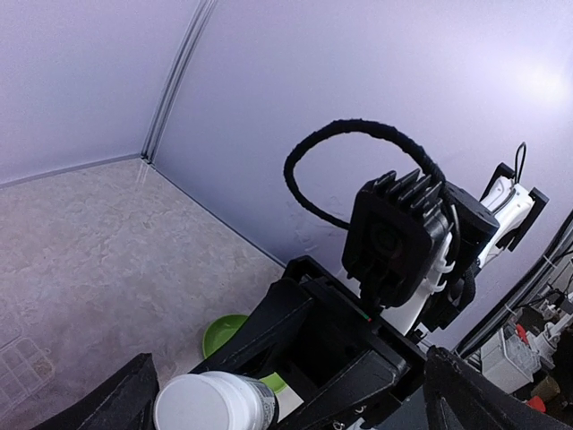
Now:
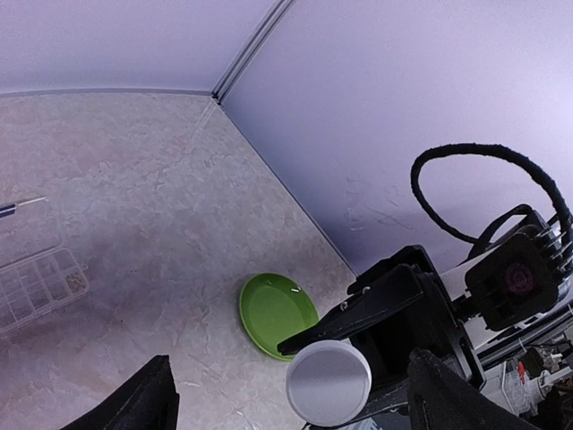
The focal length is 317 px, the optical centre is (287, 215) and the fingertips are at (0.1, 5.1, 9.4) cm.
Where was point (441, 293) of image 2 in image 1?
[341, 293]
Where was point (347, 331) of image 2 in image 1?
[240, 362]
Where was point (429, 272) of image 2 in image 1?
[319, 277]
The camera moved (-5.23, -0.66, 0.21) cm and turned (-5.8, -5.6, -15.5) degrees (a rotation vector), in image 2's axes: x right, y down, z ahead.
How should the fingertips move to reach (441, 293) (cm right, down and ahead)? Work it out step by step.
Same point in image 1: (341, 293)
Lens distortion: too large to triangulate
Depth by eye ≈ 16.5 cm
Right of the camera ≈ 8.9 cm
Down from the camera ≈ 4.5 cm
Offset = (right, down, depth) − fingertips = (8.9, 4.5, 16.5) − (0.1, 5.1, 9.4) = (8.8, -0.6, 7.1) cm
Between the fingers? no
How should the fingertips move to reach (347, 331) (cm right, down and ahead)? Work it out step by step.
Same point in image 1: (240, 362)
Lens distortion: too large to triangulate
Depth by eye ≈ 13.6 cm
Right of the camera ≈ 2.7 cm
Down from the camera ≈ 5.3 cm
Offset = (right, down, depth) − fingertips = (2.7, 5.3, 13.6) − (0.1, 5.1, 9.4) = (2.6, 0.2, 4.2) cm
Between the fingers? no
